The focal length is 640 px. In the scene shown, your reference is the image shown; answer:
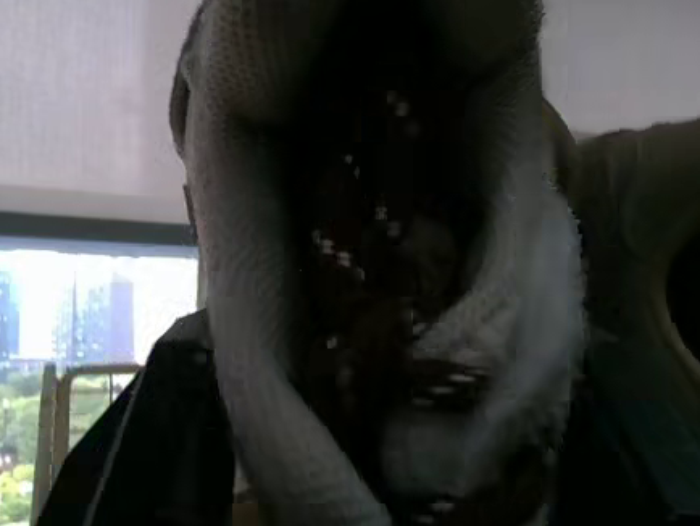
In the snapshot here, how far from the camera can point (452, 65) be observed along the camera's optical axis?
0.073 m

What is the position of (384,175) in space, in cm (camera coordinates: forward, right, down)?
(7.4, 0.4, -1.0)

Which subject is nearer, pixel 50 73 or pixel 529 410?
pixel 529 410

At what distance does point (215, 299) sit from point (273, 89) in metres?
0.023

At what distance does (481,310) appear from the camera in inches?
2.40

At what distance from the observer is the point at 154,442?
6.5cm

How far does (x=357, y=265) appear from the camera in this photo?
0.071 meters

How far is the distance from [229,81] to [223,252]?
18 millimetres

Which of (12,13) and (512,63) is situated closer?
(512,63)

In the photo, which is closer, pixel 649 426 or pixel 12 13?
pixel 649 426

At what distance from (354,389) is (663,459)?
30 mm

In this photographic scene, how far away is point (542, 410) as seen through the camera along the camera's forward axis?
0.064 m

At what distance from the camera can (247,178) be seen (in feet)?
0.219

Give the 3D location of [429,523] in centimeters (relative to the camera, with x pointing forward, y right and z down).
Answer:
(6.1, 0.8, 2.5)

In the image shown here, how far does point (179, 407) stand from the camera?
0.220 ft

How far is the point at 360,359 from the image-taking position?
64 mm

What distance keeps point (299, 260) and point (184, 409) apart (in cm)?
2.0

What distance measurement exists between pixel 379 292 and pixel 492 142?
20mm

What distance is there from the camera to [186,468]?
0.211 feet

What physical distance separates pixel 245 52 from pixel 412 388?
0.037 m

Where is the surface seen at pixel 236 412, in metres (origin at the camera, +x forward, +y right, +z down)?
(0.065, -0.012, 0.015)
